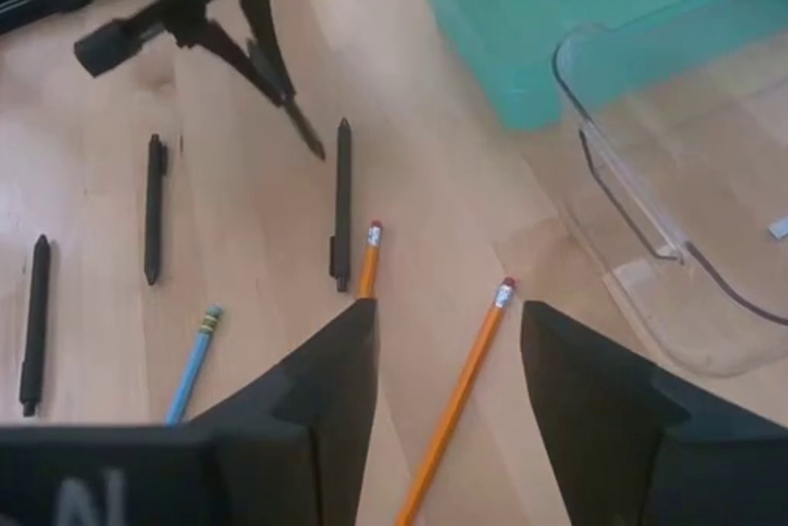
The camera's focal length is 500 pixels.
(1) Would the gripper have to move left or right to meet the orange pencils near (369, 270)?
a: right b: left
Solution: b
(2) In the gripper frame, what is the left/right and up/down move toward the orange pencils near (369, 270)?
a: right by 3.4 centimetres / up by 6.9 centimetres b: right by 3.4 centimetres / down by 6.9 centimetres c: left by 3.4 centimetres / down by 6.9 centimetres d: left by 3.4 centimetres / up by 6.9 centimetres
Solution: c
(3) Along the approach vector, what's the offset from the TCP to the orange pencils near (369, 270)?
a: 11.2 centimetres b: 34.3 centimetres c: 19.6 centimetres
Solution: c
